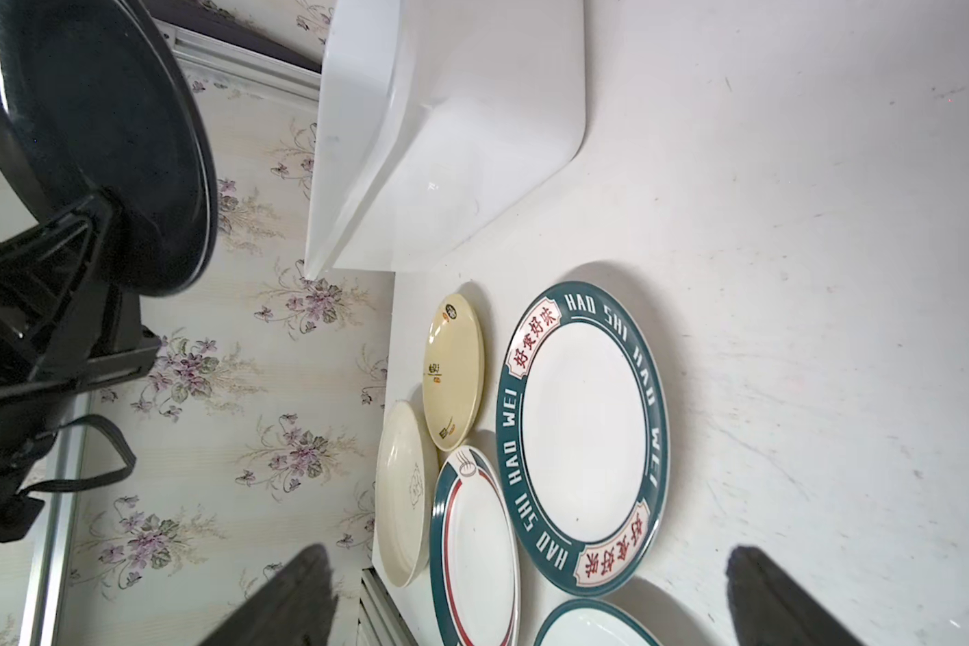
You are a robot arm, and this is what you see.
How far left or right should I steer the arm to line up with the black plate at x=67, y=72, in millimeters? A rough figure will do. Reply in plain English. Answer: I'd say 219 mm to the left.
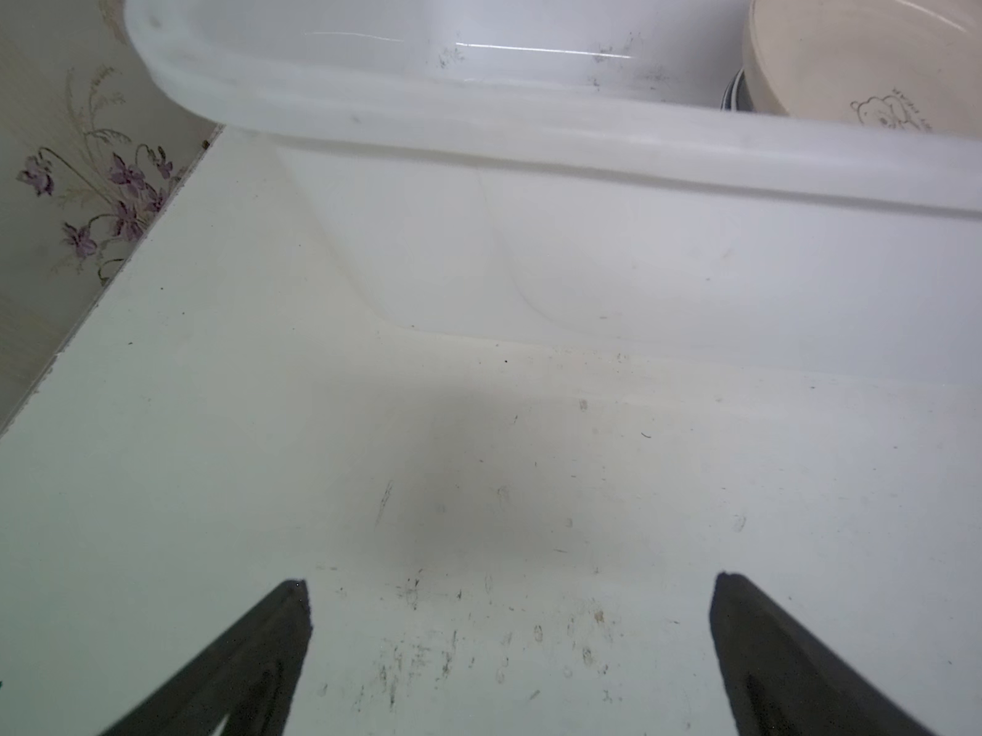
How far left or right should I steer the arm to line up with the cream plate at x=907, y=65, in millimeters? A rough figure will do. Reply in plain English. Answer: I'd say 231 mm to the right.
